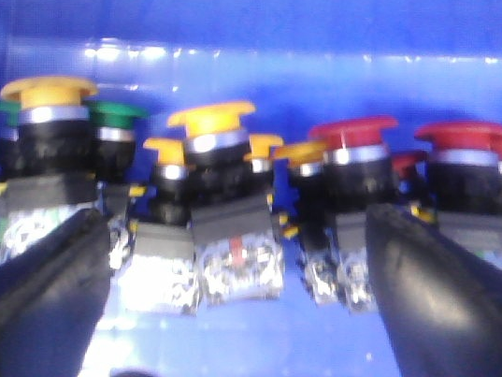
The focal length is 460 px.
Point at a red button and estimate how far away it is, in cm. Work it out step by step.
Position in the image: (353, 133)
Opposite edges: (352, 118), (355, 146)
Apparent span = √((355 - 352)² + (146 - 118)²) = 28 px
True span ≈ 1.2 cm
Distance = focal length · true span / apparent span = 460 · 1.2 / 28 = 19.7 cm
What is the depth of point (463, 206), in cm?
19.4
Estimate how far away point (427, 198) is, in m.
0.20
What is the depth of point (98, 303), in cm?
10.2
